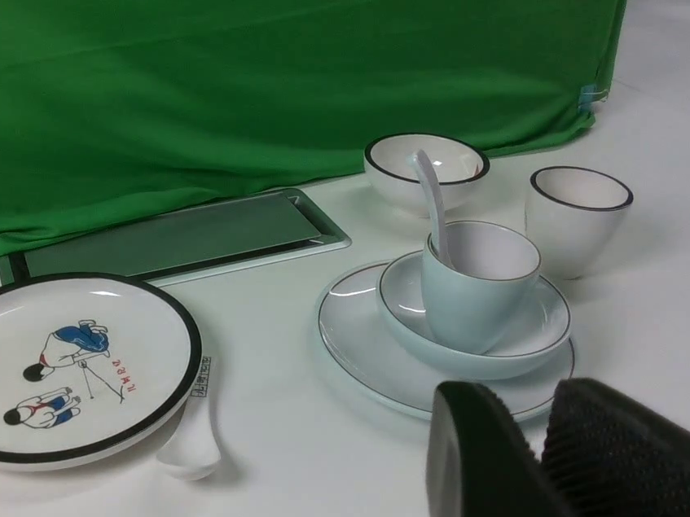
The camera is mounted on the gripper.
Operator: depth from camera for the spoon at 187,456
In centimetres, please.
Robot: 44.3
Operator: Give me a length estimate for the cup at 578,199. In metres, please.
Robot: 0.094
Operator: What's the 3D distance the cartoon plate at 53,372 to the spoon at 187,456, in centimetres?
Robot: 12.0
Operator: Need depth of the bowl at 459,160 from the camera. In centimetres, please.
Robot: 71.0
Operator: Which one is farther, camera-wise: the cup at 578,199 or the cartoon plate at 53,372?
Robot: cup
